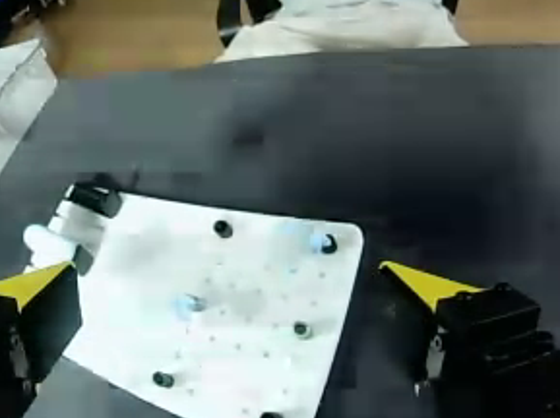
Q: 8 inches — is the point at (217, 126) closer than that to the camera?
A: no
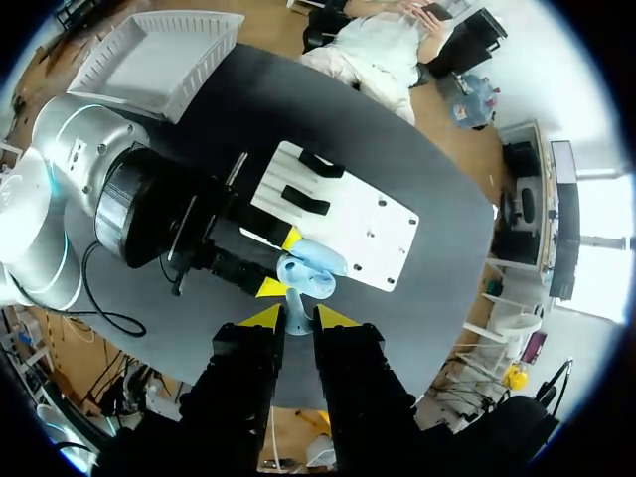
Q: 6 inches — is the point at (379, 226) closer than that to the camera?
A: no
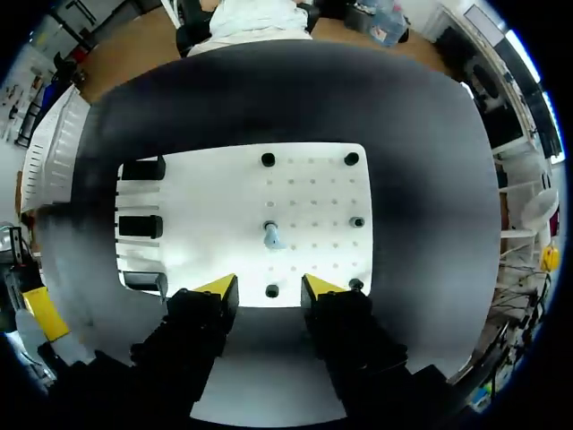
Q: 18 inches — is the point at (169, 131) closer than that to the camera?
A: yes
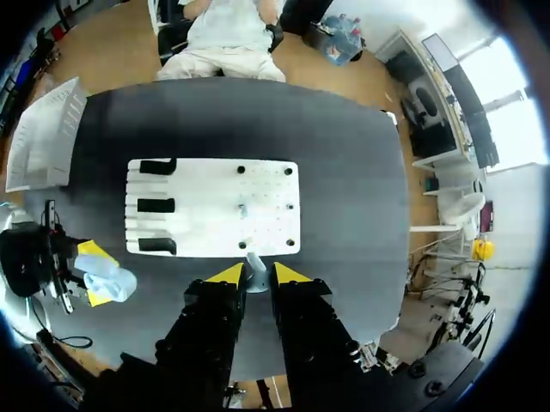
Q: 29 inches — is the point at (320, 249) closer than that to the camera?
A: yes
